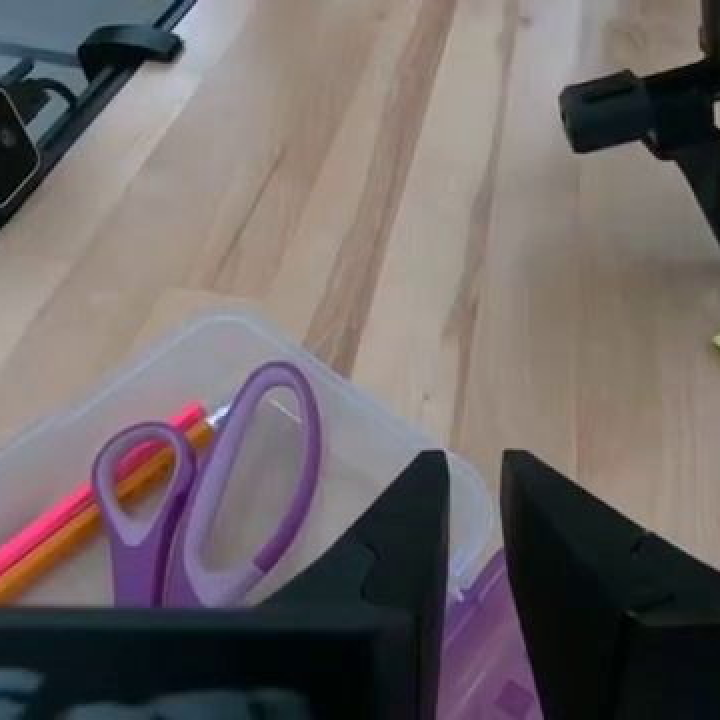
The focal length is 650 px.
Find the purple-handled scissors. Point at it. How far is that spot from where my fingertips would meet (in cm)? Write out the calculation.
Where the fingertips would meet: at (471, 472), depth ≈ 10.9 cm
Purple-handled scissors: at (163, 579), depth ≈ 19.8 cm
Ahead = object depth - fingertip depth = 19.8 - 10.9 = 8.9 cm
Right of the fingertips ≈ -8.6 cm
Down from the fingertips ≈ 4.8 cm
Total distance = sqrt(ahead^2 + right^2 + down^2) = sqrt(8.9^2 + (-8.6)^2 + 4.8^2) = 13.3 cm
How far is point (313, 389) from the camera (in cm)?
25.8
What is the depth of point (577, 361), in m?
0.277
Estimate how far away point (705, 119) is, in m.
0.266
